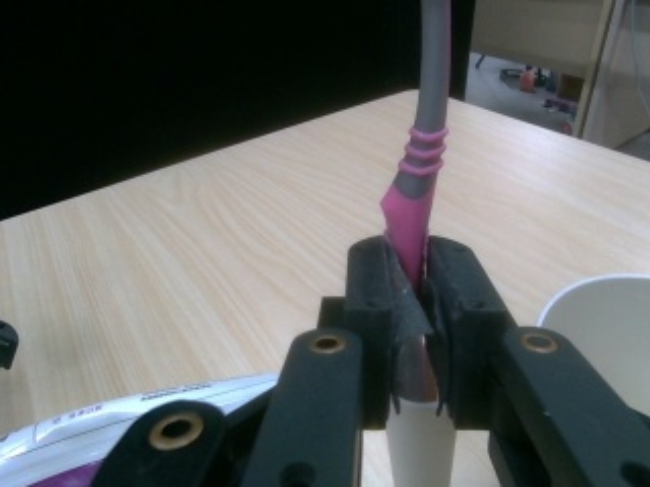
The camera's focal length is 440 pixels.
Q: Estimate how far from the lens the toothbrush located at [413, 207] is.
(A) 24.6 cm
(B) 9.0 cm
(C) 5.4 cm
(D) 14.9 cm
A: B
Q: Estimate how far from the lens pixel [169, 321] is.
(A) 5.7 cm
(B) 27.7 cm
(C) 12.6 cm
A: B
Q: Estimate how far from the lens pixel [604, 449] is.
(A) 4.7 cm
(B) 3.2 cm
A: A
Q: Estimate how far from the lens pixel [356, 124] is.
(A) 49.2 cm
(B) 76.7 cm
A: A
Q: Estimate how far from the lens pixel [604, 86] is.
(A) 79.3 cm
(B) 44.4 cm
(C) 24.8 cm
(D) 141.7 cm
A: D
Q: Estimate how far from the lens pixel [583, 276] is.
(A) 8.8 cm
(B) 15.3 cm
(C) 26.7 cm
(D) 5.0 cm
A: C
